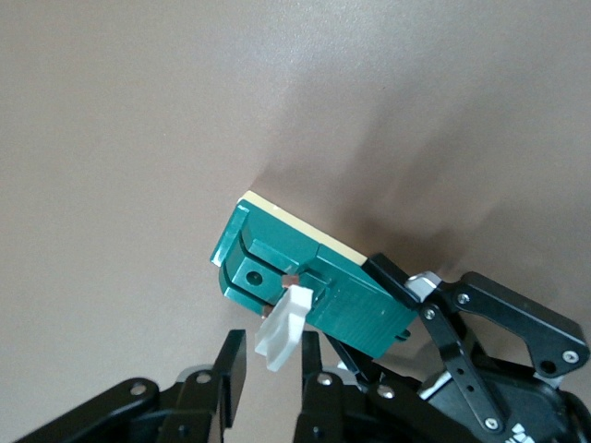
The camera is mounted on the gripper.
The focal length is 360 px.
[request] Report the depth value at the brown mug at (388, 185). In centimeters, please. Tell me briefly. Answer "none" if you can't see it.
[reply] none
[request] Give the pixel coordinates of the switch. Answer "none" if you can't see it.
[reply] (305, 277)
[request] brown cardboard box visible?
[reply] No
